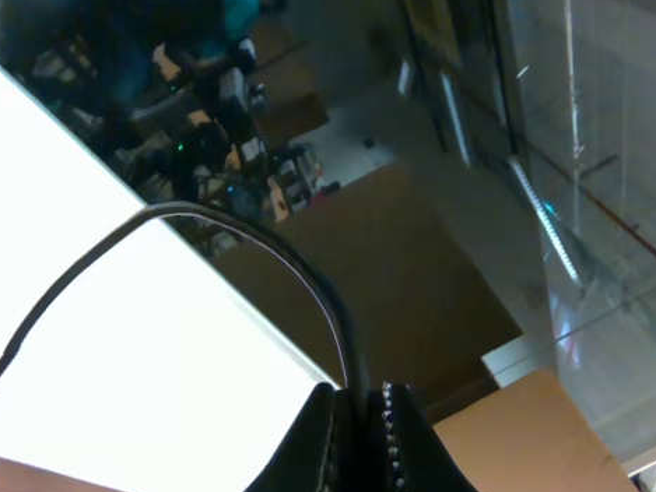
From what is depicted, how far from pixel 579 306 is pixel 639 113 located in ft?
5.161

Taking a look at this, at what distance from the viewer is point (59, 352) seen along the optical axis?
53.9 centimetres

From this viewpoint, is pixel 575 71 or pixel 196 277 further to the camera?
pixel 575 71

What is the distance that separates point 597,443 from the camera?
81.8 centimetres

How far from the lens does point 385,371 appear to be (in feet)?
3.618

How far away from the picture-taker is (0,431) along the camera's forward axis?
23.65 inches

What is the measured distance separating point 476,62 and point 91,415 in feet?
10.192

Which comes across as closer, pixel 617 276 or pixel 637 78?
pixel 637 78

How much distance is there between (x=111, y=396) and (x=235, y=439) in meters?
0.248

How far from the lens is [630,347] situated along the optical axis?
3.102 metres

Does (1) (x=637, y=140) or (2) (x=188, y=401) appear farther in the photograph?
(1) (x=637, y=140)

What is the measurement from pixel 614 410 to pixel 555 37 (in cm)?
250.2

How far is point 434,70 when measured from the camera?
9.769 feet

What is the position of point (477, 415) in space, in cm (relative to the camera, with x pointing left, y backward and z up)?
(-32.5, -95.8, -36.8)

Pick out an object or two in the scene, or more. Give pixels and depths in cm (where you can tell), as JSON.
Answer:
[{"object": "cardboard box", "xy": [540, 429], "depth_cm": 87.9}, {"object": "black cable", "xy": [174, 210]}]

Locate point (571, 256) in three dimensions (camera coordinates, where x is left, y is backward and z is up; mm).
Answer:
(-1810, -3236, -77)

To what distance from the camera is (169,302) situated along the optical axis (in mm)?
534

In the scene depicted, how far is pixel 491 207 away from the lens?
343.6cm
